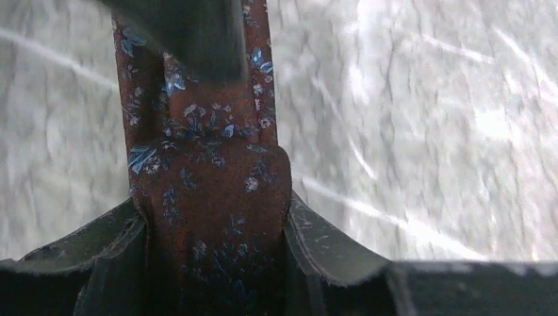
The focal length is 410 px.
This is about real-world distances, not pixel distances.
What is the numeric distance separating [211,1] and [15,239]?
0.118 m

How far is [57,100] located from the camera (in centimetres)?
15.4

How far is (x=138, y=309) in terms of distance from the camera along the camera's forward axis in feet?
0.284

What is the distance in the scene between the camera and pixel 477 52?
17.4cm

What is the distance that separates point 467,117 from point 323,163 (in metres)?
0.061

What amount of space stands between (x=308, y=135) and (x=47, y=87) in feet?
0.350

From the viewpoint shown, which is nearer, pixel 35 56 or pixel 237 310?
pixel 237 310

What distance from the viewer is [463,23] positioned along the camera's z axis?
17.5 centimetres

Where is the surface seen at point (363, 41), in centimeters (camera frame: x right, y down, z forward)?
(3.5, -4.8, 17.0)

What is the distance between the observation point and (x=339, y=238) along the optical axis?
0.297ft

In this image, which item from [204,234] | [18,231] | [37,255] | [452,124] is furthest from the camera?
[452,124]

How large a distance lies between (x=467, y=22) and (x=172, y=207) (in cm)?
14.9

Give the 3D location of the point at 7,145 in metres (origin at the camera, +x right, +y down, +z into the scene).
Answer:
(-0.107, -0.005, 0.150)

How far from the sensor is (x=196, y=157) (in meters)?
0.100

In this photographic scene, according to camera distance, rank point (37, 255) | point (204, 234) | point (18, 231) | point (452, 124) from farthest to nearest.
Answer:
1. point (452, 124)
2. point (18, 231)
3. point (204, 234)
4. point (37, 255)

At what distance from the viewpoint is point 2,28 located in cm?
15.5

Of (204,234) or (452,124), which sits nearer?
(204,234)

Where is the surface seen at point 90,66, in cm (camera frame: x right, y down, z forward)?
(-7.7, -3.7, 15.7)

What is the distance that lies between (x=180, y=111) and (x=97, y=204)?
66 millimetres

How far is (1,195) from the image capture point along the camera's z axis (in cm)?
14.7

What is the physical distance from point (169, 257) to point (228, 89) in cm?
4.8

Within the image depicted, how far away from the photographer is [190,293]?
0.098 metres

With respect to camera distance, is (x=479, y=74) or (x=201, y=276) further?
(x=479, y=74)
